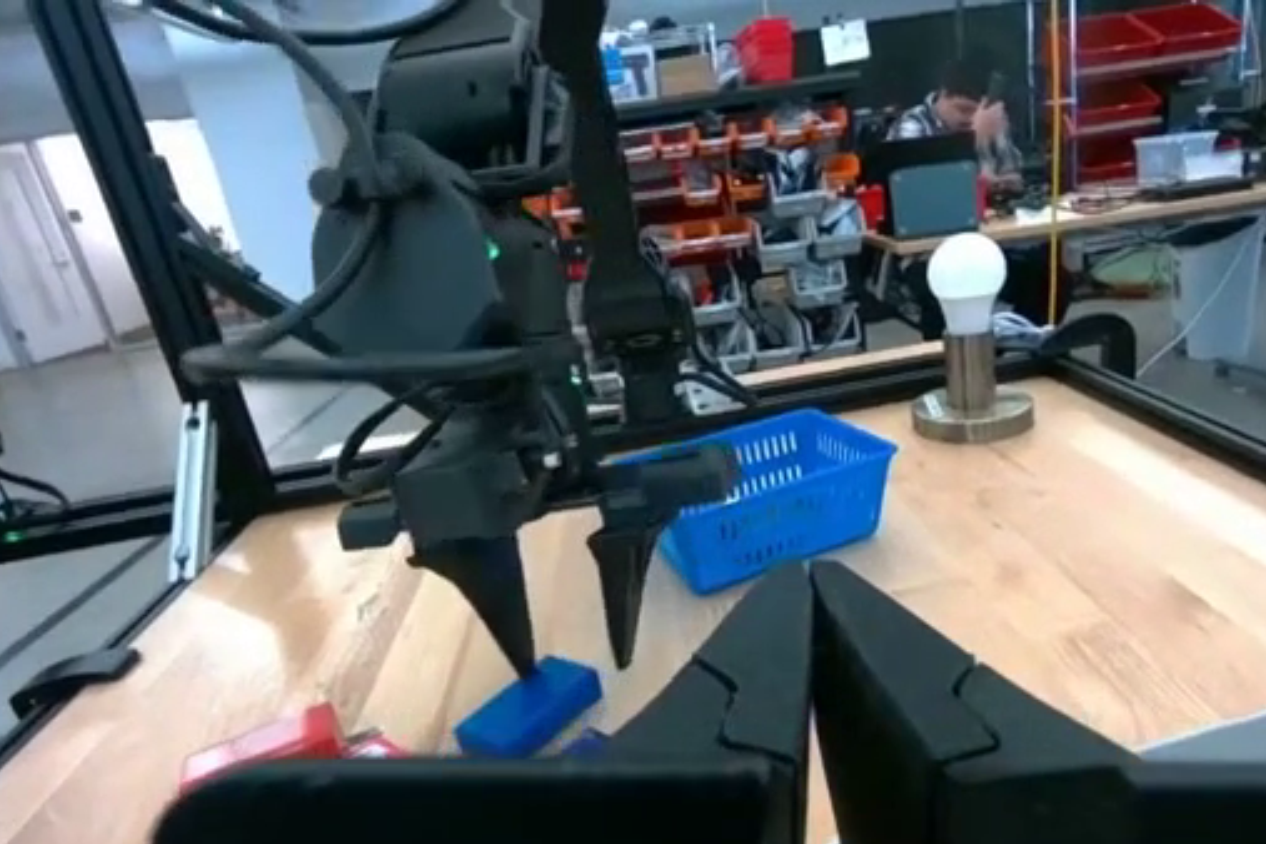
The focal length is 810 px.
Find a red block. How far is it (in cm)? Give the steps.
Location: (298, 737)
Opposite edges: (187, 762), (338, 729)
Size in the image = √((338 − 187)² + (762 − 729)²) = 155 px
Physical size ≈ 5.8 cm
Distance = focal length × physical size / size in the image = 810 × 5.8 / 155 = 30.3 cm
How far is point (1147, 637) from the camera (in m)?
0.379
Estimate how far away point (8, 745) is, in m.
0.426
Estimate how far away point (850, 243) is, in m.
2.123
